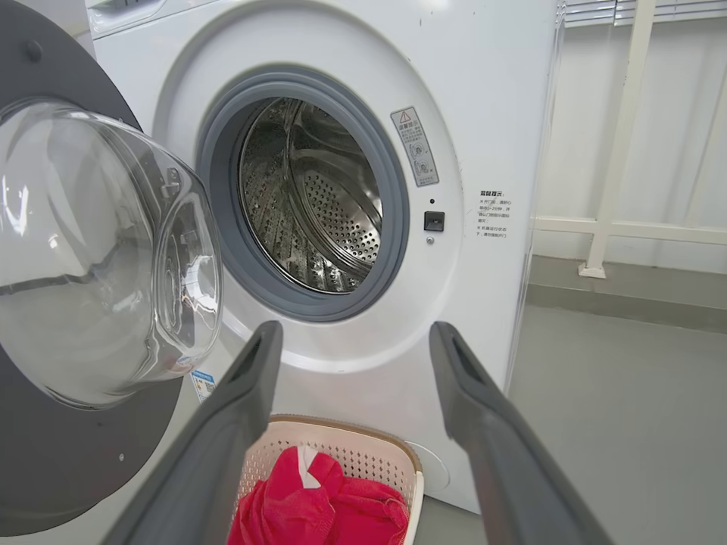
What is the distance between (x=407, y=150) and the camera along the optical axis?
39.1cm

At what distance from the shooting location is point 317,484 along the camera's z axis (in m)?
0.51

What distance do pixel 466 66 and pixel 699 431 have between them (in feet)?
2.58

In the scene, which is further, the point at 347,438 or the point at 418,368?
the point at 347,438

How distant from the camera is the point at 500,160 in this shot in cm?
34.4

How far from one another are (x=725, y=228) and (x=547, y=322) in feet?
1.69

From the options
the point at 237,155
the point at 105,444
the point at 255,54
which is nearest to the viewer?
the point at 105,444

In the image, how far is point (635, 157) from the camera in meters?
1.02

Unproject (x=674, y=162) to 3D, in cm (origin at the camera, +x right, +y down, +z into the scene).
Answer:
(82.2, -29.2, 99.5)

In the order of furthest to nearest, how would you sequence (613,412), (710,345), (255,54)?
(710,345), (613,412), (255,54)

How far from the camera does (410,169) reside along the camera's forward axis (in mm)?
398

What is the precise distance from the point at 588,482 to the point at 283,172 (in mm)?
782

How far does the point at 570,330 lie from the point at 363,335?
0.73 meters

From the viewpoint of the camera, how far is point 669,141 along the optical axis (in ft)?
3.22

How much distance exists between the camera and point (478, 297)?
40.4 cm

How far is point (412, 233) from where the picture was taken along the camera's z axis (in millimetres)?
427

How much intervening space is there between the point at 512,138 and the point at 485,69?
0.06m

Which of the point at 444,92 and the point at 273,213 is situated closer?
the point at 444,92

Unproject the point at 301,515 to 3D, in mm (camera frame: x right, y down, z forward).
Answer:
(-75, 287, 427)

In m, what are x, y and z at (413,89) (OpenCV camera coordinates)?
(0.047, -0.178, 0.360)

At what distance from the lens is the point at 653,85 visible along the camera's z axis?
94.7cm

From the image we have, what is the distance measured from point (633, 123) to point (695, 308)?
0.50 metres

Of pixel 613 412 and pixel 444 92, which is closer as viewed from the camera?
pixel 444 92
